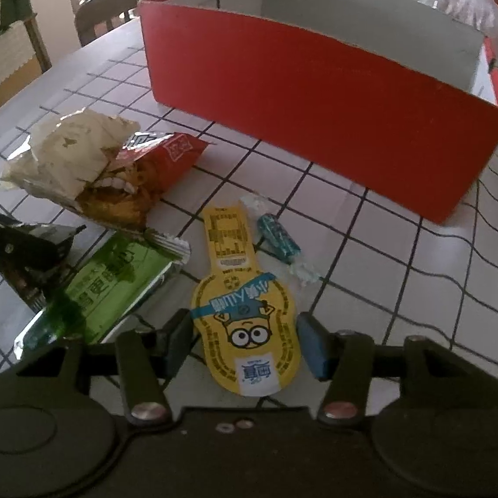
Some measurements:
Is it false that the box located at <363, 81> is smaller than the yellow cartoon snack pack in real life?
yes
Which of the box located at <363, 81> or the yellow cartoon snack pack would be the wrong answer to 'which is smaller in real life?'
the box
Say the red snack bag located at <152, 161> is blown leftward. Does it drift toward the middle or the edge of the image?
the edge
